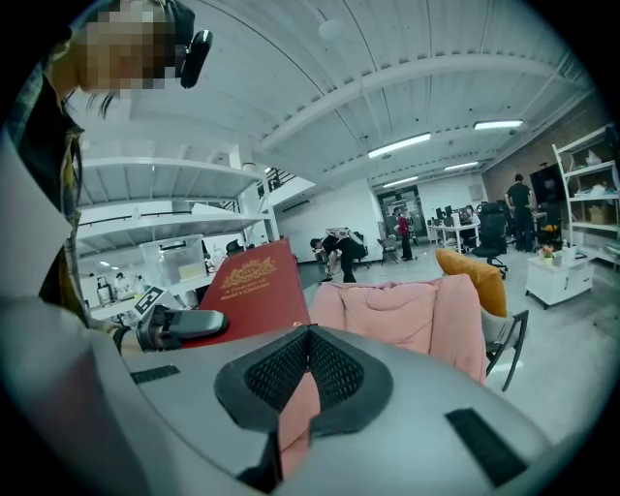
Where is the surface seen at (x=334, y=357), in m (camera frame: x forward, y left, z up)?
(0.077, -0.014, -0.065)

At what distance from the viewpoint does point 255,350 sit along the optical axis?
0.243 feet

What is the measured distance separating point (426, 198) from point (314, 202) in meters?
4.080

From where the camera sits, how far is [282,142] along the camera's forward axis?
7.253 feet

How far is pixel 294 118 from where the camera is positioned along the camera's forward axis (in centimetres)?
163.2

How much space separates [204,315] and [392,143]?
10.375 feet

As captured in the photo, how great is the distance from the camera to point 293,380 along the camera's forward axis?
0.276ft

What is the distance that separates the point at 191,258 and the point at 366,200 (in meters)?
4.634

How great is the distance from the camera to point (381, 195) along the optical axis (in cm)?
491.7

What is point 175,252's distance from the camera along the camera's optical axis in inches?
28.72

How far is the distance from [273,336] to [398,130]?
140.09 inches

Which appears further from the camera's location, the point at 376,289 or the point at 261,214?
the point at 261,214

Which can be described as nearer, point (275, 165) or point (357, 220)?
point (275, 165)

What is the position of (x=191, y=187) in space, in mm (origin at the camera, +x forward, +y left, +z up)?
(1078, 1119, 597)

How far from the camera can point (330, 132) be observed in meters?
2.142

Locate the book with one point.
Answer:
[246,290]

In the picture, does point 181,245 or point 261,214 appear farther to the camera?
point 261,214

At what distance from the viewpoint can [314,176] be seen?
350.4cm
